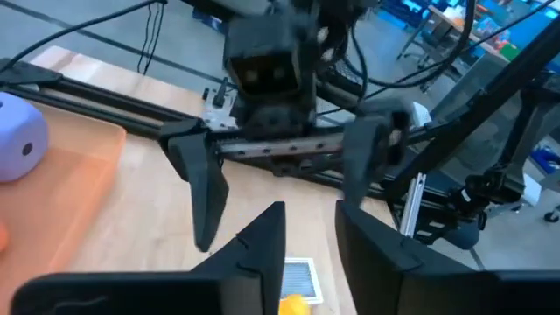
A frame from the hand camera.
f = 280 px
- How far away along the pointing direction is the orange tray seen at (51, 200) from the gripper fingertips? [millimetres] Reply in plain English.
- Ignoring sideways offset, the orange tray seen at (51, 200) is ahead of the fingertips along the gripper's pointing direction by 214 millimetres.
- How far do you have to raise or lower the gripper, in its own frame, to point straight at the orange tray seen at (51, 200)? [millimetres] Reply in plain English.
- The gripper's vertical error to the orange tray seen at (51, 200), expressed in its own frame, is 111 millimetres down.
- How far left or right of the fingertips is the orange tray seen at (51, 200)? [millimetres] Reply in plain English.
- The side offset from the fingertips to the orange tray seen at (51, 200) works out to 300 millimetres left.
